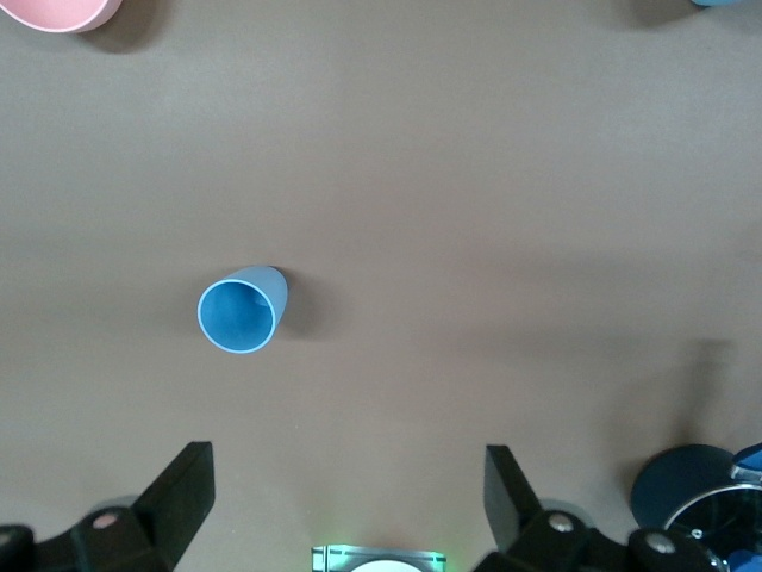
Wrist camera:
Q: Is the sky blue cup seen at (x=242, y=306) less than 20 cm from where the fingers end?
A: no
